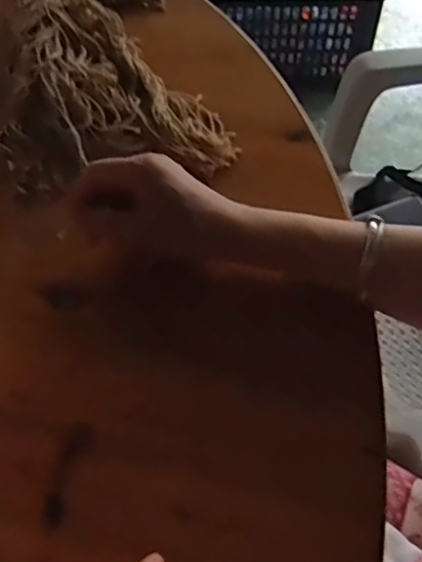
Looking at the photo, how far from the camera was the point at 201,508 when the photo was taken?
1.217 ft

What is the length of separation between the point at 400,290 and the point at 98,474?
229 mm

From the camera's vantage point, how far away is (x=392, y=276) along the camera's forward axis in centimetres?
39.7

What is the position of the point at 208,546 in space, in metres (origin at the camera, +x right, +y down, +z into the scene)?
(-0.002, 0.156, 0.362)

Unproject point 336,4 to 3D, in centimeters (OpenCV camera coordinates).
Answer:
(30.4, -67.1, 140.3)

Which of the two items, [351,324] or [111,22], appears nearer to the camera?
[351,324]

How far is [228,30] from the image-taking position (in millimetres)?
590

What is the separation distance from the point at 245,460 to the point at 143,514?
71 millimetres

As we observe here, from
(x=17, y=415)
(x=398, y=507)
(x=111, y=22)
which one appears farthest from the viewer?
(x=398, y=507)

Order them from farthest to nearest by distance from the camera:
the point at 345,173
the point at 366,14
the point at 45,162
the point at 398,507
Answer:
the point at 366,14, the point at 345,173, the point at 398,507, the point at 45,162

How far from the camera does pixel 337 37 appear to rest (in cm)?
149.3

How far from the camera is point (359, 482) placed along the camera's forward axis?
0.37 meters

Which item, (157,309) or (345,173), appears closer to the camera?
(157,309)

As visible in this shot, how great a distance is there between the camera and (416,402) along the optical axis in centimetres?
75.1

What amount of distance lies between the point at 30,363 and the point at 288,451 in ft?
0.60

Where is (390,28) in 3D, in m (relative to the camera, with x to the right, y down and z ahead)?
(0.520, -0.735, 1.700)

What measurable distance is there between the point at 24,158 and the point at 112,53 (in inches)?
5.57

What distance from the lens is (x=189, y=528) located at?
1.202ft

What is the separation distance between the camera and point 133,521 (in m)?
0.37

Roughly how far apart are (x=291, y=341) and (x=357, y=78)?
524 mm

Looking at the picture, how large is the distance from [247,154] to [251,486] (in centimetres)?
26.6

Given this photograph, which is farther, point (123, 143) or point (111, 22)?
point (111, 22)

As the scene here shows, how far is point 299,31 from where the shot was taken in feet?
4.86
